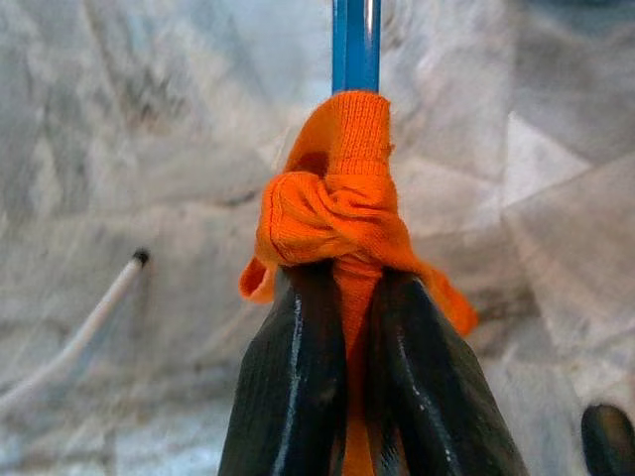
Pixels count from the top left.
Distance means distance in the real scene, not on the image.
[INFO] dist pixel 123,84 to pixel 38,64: 24.1 centimeters
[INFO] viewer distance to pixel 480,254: 67.2 centimeters
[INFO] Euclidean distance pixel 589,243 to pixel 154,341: 76.3 centimeters
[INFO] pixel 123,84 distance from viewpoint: 86.8 centimeters
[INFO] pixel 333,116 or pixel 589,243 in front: pixel 333,116
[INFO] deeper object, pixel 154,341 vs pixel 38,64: pixel 38,64
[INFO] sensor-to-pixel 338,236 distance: 7.4 centimeters
